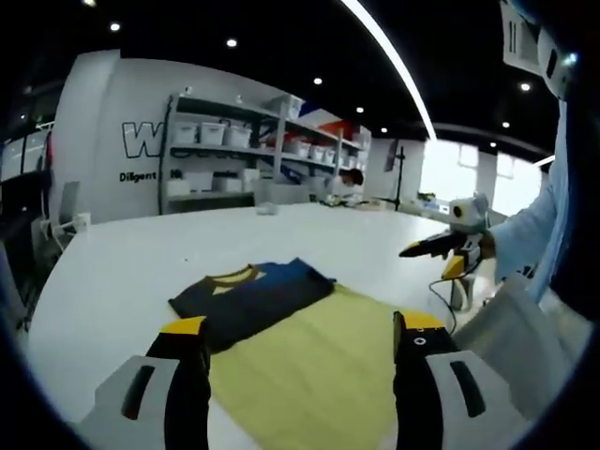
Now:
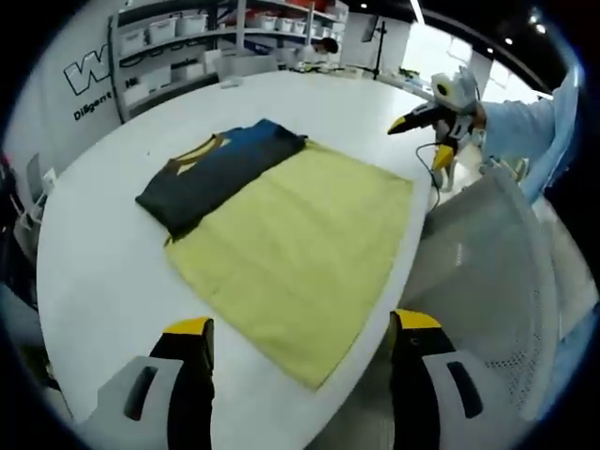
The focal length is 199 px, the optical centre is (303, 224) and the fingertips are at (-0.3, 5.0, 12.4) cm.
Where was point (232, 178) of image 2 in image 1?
[265, 314]
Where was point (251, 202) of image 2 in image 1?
[282, 339]
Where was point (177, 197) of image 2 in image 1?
[211, 317]
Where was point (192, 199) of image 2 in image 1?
[225, 325]
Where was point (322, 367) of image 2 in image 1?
out of view
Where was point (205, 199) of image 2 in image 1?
[238, 328]
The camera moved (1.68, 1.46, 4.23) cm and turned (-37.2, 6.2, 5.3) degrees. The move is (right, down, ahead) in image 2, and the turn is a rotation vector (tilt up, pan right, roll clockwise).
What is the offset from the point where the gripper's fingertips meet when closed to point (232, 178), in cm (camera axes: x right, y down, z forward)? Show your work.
In image 1: (265, 314)
Lens distortion: too large to triangulate
Estimated depth ≈ 30.3 cm
Right of the camera ≈ -11.6 cm
Down from the camera ≈ -7.4 cm
Offset = (right, down, depth) - fingertips = (-11.6, -7.4, 30.3) - (-0.3, 5.0, 12.4) = (-11.3, -12.4, 17.9) cm
Is that point where the fingertips would close? no
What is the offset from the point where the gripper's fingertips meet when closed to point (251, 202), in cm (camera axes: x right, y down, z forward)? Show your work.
In image 1: (282, 339)
Lens distortion: too large to triangulate
Estimated depth ≈ 27.7 cm
Right of the camera ≈ -7.4 cm
Down from the camera ≈ -3.1 cm
Offset = (right, down, depth) - fingertips = (-7.4, -3.1, 27.7) - (-0.3, 5.0, 12.4) = (-7.1, -8.1, 15.3) cm
Is that point where the fingertips would close? no
